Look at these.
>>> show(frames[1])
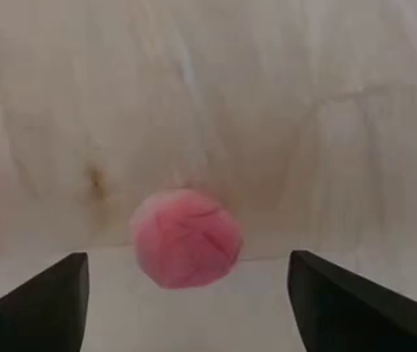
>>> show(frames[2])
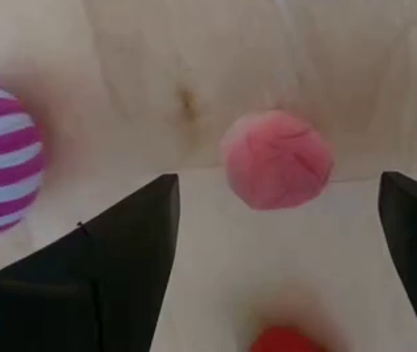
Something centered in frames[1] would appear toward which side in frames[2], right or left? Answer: right
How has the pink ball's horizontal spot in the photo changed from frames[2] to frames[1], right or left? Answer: left
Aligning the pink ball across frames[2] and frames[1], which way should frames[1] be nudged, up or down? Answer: up
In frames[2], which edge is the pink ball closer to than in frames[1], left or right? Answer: right
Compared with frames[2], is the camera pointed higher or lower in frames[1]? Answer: higher
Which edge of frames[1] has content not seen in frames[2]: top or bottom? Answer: top
